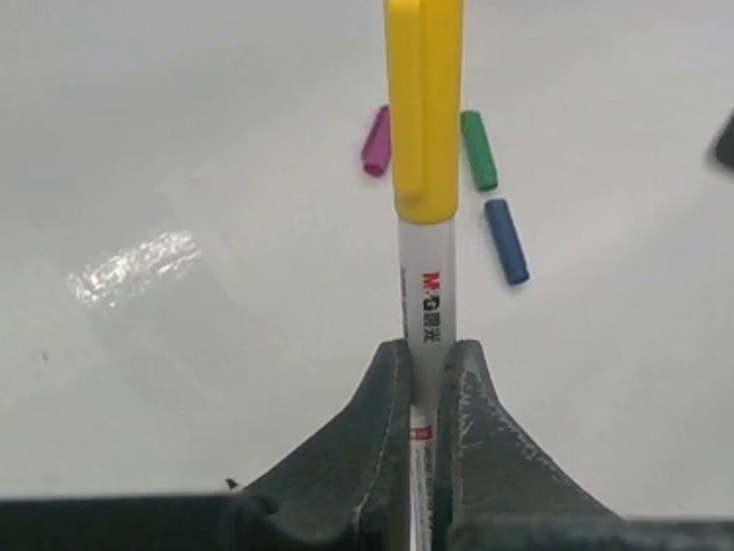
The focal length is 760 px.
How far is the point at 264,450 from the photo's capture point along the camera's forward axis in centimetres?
29.0

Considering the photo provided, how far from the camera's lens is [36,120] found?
1.021 feet

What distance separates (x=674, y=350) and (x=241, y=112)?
24.3cm

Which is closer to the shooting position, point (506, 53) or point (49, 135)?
point (49, 135)

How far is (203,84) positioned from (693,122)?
0.989 ft

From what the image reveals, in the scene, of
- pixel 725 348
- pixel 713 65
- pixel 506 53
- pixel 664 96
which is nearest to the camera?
pixel 725 348

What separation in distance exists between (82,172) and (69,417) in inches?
3.73

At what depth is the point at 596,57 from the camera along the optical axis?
1.465 ft

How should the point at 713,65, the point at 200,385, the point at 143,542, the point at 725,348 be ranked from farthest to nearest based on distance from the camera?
the point at 713,65
the point at 725,348
the point at 200,385
the point at 143,542

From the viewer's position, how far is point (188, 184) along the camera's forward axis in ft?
1.056

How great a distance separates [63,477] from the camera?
0.266 metres

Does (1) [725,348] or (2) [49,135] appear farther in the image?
(1) [725,348]

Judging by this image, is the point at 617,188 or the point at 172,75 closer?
the point at 172,75

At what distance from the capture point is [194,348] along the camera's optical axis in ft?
0.974

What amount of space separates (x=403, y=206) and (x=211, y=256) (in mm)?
200

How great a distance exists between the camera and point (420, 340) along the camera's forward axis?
0.138 m

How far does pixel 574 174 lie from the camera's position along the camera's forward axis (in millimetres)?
401

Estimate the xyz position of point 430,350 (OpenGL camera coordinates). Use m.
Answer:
(0.012, -0.013, -0.138)

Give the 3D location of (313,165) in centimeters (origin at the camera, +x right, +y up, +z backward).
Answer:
(-2.3, 5.0, -34.6)

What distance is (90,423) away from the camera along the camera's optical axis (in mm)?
275

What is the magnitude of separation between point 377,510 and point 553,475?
0.021m

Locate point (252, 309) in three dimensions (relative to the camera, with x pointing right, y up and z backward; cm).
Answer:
(-4.4, -1.3, -31.0)

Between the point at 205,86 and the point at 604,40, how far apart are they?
0.254 meters
